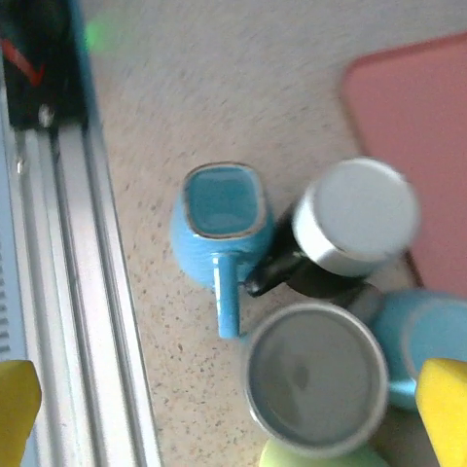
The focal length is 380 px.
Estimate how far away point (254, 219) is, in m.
0.223
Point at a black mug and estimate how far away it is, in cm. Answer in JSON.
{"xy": [350, 228], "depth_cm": 22.6}
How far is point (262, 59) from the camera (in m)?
0.376
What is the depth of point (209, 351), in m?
0.303
